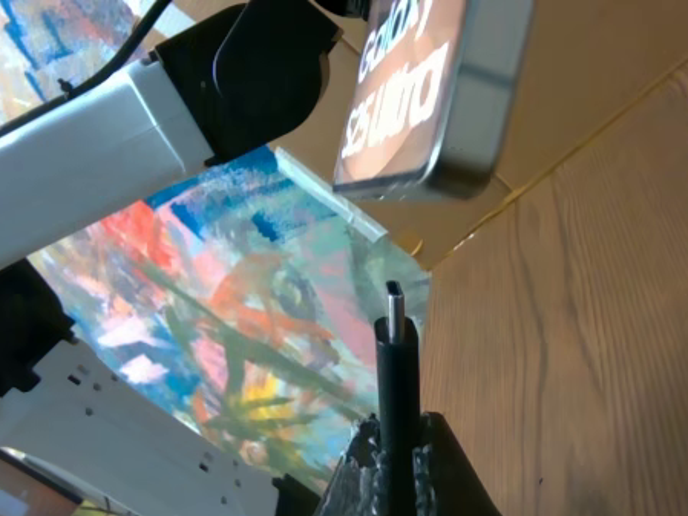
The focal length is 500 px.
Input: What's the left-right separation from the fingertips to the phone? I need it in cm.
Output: right 0.8 cm
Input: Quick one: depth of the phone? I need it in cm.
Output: around 6.3 cm
